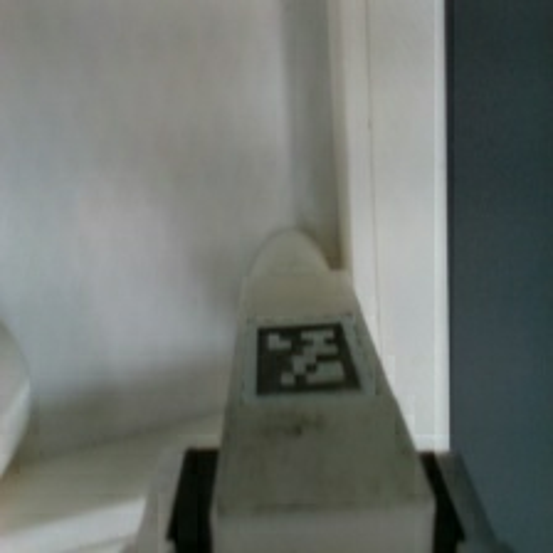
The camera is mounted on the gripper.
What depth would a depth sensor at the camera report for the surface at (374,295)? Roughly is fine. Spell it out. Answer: Twelve centimetres.
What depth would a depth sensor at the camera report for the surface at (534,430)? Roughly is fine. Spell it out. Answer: Sixteen centimetres.
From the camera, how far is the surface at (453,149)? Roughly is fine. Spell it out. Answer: Fourteen centimetres.
